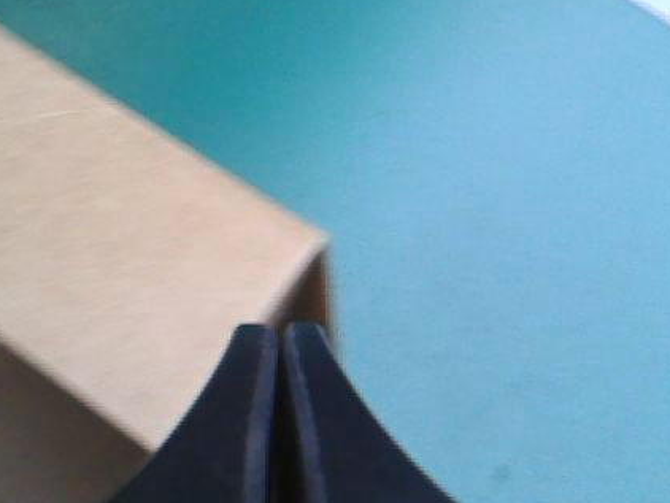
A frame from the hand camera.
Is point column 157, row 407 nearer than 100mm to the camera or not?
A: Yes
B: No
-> B: No
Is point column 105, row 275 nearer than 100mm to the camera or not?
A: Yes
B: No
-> B: No
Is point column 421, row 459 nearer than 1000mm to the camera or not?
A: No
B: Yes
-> B: Yes
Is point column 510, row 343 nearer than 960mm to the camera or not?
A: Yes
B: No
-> A: Yes
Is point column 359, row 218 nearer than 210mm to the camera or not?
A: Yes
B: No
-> B: No
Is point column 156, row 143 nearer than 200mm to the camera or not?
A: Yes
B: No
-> B: No
